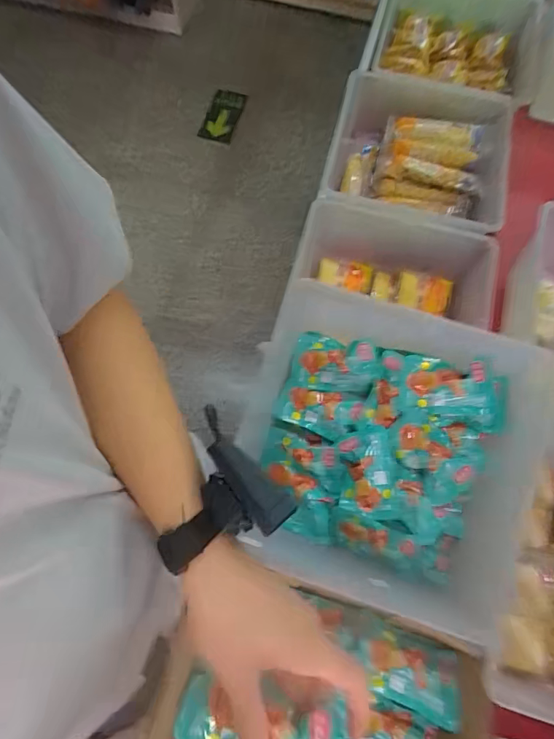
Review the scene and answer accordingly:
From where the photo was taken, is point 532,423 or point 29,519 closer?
point 29,519

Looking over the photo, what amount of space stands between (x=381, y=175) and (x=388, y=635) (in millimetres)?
730

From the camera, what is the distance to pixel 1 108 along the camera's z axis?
0.215 m

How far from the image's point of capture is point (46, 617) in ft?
0.784

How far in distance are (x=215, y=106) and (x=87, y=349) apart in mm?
2074

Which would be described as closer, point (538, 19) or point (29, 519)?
point (29, 519)

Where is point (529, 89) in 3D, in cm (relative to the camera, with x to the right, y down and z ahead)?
(43.3, -48.0, 77.9)

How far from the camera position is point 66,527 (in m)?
0.244

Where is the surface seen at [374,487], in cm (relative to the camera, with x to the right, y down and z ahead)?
(11.4, 13.8, 53.3)

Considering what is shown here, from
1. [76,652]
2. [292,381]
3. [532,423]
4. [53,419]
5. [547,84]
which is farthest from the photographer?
[547,84]

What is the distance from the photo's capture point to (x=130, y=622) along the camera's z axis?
0.320 meters

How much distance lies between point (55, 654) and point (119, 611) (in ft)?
0.192

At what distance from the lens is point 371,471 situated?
537mm

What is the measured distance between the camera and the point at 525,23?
2.713ft

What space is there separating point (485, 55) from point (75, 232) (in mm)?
973

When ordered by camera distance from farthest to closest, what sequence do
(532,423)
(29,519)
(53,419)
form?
1. (532,423)
2. (53,419)
3. (29,519)

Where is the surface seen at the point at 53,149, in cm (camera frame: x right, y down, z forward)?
(-13.2, -13.0, 26.8)

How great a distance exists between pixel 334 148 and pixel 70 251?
2.270 feet

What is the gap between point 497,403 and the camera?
51.8cm

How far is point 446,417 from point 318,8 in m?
2.356

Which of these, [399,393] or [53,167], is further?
[399,393]

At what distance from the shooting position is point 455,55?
907 millimetres

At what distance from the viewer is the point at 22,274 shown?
0.729 ft
